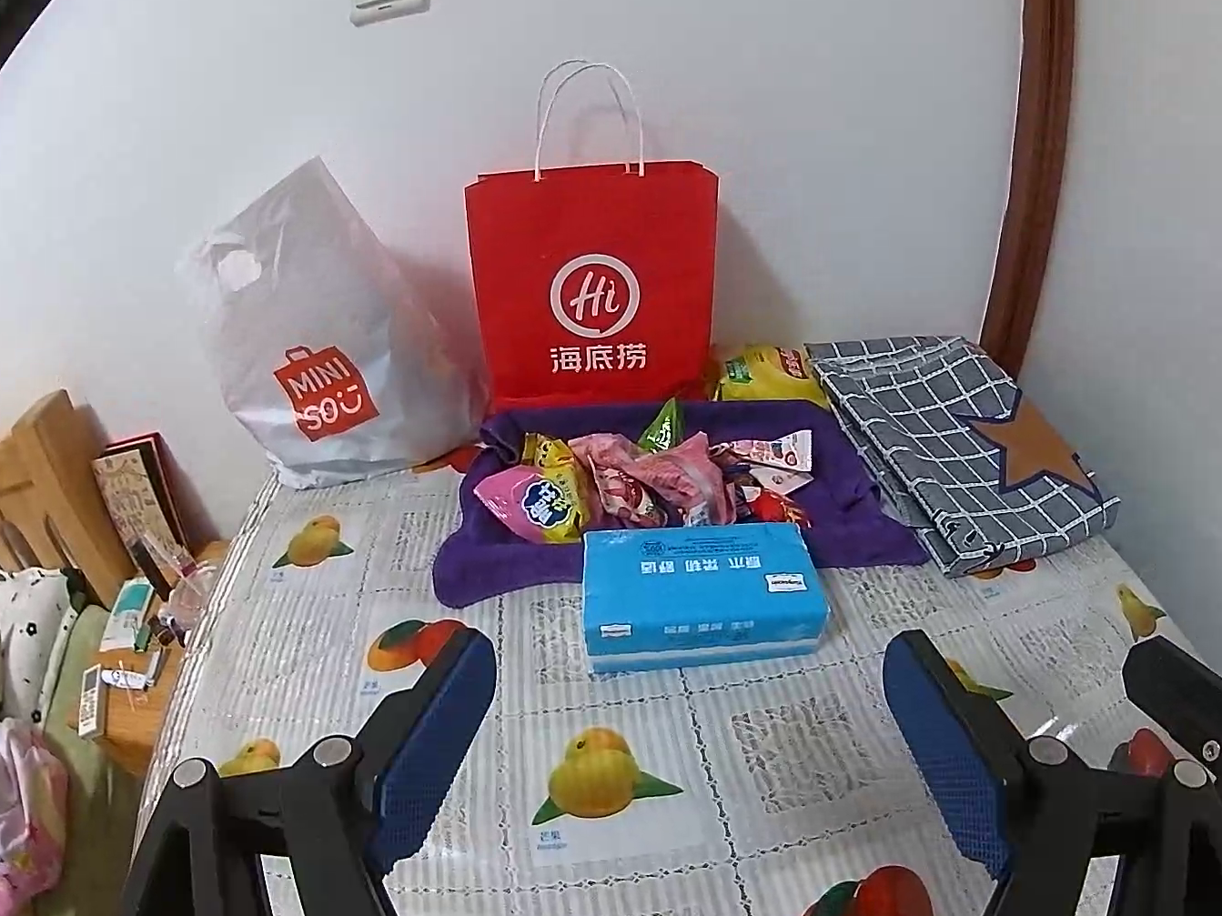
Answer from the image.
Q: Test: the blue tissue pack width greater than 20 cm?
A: no
